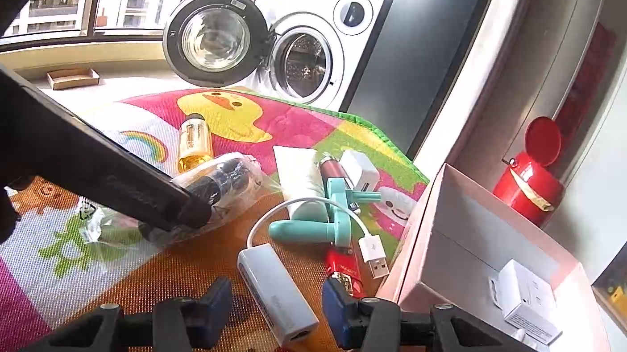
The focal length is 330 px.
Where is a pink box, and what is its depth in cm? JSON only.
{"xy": [440, 248], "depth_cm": 28.9}
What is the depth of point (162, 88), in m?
1.778
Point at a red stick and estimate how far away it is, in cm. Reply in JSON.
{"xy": [346, 268], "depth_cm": 21.8}
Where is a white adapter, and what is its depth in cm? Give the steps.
Location: (277, 294)
Endpoints: (256, 303), (294, 282)
Size in the image = √((294 - 256)² + (303 - 282)²) = 43 px
Real size ≈ 2.3 cm
Depth = focal length · real size / size in the image = 330 · 2.3 / 43 = 17.7 cm
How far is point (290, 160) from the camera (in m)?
0.312
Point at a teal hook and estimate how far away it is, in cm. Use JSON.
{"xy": [315, 224], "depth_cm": 22.8}
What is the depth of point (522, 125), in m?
1.026
